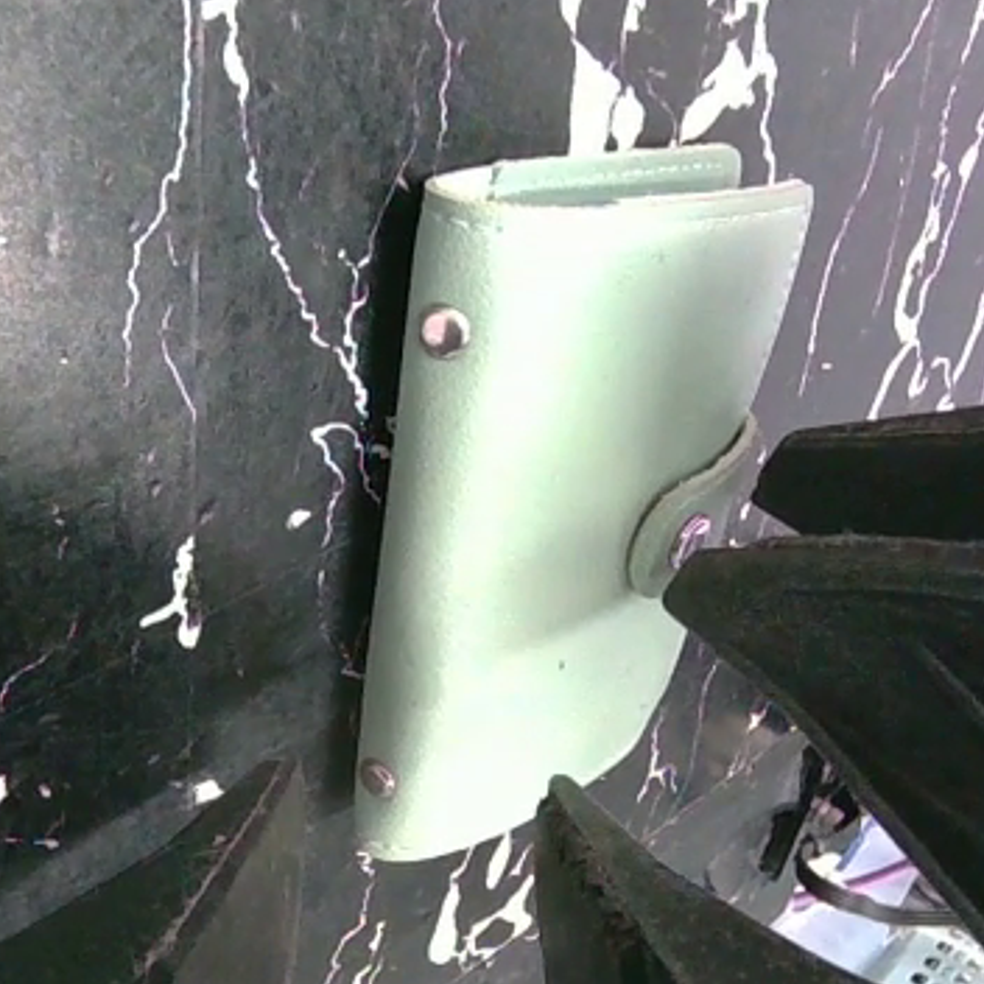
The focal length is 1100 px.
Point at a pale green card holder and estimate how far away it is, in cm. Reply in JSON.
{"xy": [599, 297], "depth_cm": 13.6}
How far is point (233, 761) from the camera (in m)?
0.159
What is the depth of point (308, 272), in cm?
12.7
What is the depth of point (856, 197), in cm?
21.4
